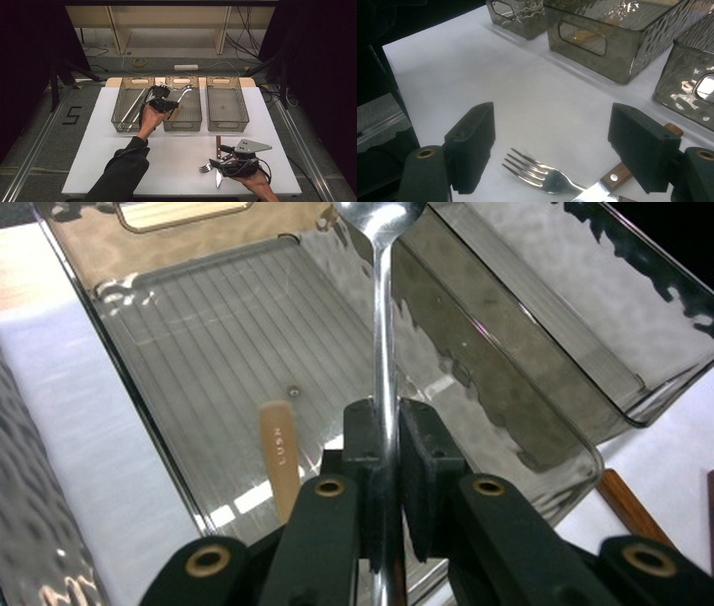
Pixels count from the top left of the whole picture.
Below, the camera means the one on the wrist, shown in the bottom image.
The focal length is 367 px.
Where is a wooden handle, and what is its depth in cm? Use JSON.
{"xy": [278, 446], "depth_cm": 19.2}
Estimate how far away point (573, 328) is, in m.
0.32
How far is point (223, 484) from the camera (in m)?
0.19
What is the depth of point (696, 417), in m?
0.30
